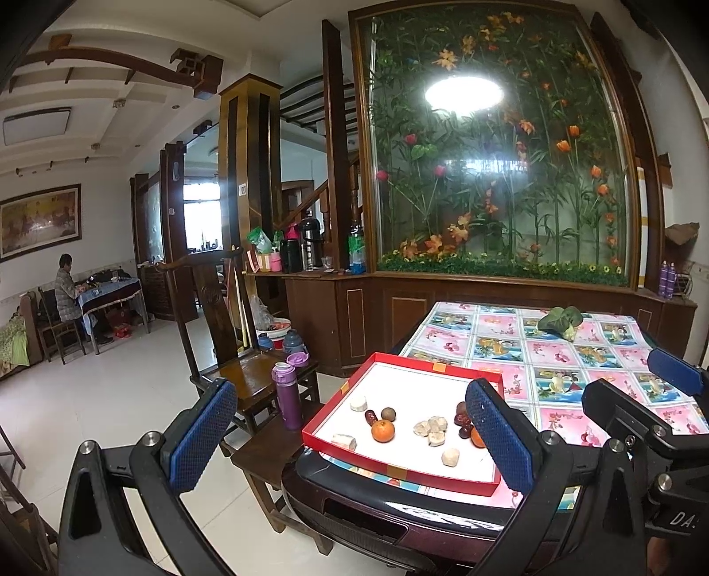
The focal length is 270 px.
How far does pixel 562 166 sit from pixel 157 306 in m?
4.94

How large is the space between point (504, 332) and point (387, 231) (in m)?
1.20

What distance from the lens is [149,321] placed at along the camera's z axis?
3.32 metres

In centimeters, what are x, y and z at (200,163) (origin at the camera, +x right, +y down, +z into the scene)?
(-287.0, -257.5, 412.5)

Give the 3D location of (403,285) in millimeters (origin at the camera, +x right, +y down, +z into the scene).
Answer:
(322, -92, 1688)

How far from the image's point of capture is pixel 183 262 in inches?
37.97

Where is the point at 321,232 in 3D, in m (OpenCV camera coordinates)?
(-0.238, -0.521, 2.061)

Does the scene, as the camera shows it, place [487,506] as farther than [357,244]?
No

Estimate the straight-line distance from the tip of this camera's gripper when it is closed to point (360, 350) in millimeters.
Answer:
1795

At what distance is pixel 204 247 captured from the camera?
14.580 feet

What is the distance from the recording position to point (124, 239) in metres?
3.44

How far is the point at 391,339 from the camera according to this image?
1834mm

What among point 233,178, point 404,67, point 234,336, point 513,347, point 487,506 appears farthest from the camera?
point 233,178

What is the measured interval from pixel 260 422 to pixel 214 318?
0.48 metres

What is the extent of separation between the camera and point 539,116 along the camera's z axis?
3.515ft

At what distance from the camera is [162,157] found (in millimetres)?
2693

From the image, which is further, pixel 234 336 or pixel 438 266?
pixel 438 266

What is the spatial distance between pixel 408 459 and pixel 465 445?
0.09m

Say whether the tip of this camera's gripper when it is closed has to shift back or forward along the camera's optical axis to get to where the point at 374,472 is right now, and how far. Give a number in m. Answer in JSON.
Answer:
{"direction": "forward", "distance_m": 0.164}

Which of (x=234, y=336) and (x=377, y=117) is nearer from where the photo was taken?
(x=234, y=336)

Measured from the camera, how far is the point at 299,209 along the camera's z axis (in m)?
2.18

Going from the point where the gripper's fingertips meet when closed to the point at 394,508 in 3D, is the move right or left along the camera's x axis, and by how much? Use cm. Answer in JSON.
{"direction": "right", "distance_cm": 4.7}

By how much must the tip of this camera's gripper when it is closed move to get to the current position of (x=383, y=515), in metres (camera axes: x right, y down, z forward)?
(0.035, 0.204, 0.102)

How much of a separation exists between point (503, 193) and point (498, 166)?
0.539 ft

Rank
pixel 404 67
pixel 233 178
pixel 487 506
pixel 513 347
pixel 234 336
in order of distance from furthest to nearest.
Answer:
pixel 233 178
pixel 404 67
pixel 234 336
pixel 513 347
pixel 487 506

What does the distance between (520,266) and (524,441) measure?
166.2 centimetres

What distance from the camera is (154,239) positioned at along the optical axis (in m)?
3.40
